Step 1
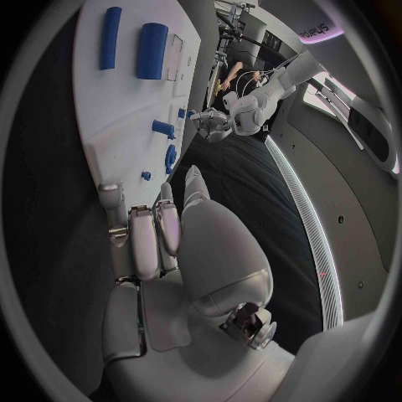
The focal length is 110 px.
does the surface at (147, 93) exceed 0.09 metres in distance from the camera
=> yes
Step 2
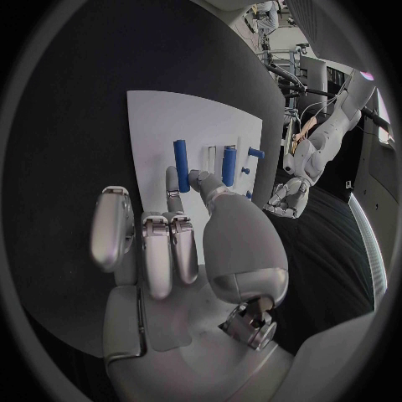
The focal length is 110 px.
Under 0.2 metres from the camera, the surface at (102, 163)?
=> yes
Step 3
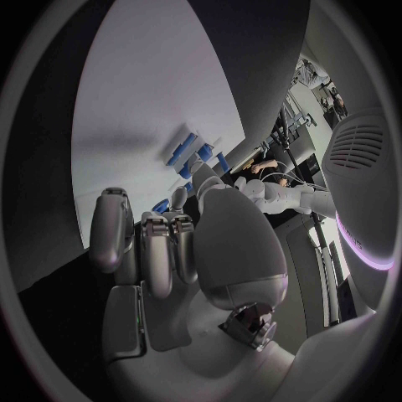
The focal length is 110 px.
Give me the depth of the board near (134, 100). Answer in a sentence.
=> It's 0.065 metres away.
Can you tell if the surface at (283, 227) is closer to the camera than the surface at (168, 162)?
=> no
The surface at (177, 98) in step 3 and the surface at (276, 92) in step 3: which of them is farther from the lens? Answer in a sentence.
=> The surface at (276, 92) in step 3 sits farther back.
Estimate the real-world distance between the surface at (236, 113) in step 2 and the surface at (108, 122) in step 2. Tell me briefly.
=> 0.237 metres
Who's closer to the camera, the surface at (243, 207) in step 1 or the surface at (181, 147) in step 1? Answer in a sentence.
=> The surface at (181, 147) in step 1 is nearer the lens.
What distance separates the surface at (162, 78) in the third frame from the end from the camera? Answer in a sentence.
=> I'd estimate 0.140 metres.
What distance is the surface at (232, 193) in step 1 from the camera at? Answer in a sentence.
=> The camera is 1.042 metres from the surface at (232, 193) in step 1.
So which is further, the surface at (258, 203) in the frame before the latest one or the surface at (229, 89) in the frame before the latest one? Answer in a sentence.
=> It's the surface at (258, 203) in the frame before the latest one.
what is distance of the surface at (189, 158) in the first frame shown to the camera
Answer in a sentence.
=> The camera is 1.130 metres from the surface at (189, 158) in the first frame shown.
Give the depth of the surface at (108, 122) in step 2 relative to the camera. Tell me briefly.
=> About 0.088 metres from the camera.
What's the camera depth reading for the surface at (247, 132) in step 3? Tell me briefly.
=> Approximately 0.314 metres.
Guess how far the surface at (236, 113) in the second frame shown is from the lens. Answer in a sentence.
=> Its depth is about 0.213 metres.
